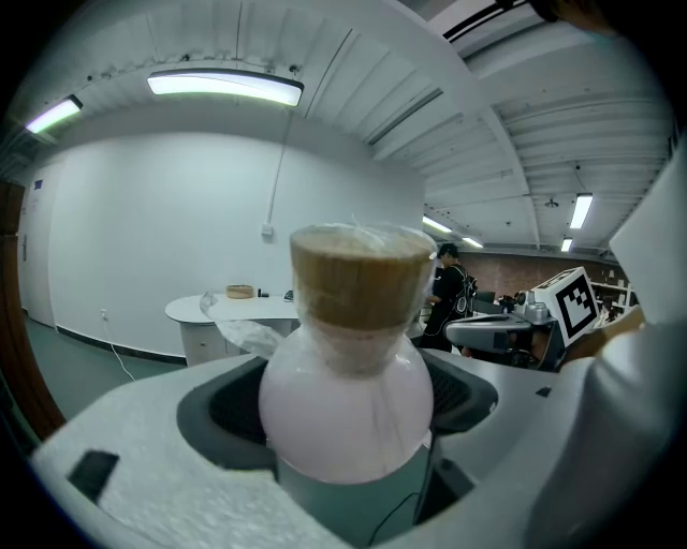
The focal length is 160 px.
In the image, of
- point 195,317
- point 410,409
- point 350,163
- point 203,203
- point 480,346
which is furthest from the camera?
point 350,163

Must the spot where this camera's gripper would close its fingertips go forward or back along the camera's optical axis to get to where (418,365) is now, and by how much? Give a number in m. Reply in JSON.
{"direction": "back", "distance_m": 0.030}

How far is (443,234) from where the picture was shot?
409.4cm

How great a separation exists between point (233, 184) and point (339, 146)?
1171mm

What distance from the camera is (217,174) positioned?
41.39 inches

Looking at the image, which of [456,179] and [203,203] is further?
[456,179]

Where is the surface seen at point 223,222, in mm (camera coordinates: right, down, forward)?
(-1015, -433, 1147)

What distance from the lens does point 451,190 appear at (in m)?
2.356

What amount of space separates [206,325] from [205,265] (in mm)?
631

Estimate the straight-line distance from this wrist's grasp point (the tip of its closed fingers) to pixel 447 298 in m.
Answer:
1.731

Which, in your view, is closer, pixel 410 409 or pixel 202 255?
pixel 410 409

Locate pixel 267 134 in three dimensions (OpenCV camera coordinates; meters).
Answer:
(-0.732, -1.333, 1.177)

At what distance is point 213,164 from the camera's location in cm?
101.5

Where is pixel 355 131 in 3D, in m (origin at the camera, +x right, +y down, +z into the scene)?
(0.128, -1.622, 1.488)

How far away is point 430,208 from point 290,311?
370.3 cm

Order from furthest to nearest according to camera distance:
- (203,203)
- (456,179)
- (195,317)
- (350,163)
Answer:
(456,179) → (350,163) → (203,203) → (195,317)

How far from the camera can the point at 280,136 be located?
4.056 ft

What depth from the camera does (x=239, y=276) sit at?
1.260 meters

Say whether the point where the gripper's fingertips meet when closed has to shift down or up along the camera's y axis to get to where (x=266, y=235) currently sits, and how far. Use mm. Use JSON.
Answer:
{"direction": "up", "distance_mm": 393}

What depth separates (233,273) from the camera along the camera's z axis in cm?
123.3

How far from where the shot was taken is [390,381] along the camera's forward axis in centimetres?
7.1

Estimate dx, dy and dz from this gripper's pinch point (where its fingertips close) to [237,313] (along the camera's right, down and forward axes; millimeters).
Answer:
(-673, 196, 779)

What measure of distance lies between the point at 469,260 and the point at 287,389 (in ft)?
22.835

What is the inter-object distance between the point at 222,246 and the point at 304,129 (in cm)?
141.3

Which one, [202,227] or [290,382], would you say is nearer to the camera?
[290,382]

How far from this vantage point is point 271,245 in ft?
4.444

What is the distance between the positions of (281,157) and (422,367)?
178.4 cm
